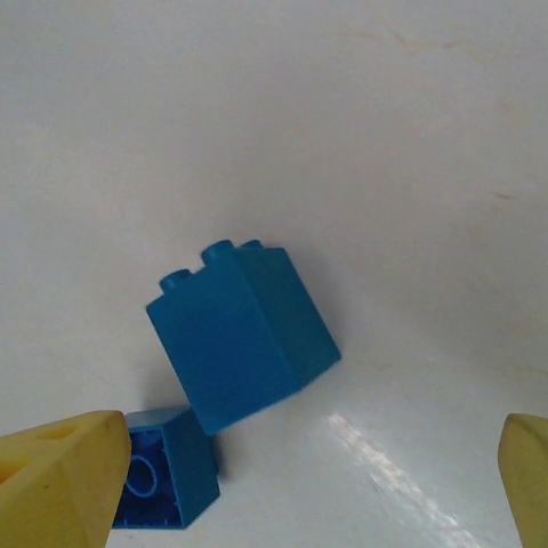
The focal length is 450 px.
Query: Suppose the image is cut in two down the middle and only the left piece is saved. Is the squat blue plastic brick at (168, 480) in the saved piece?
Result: Yes.
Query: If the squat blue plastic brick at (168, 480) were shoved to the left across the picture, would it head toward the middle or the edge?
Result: The edge.
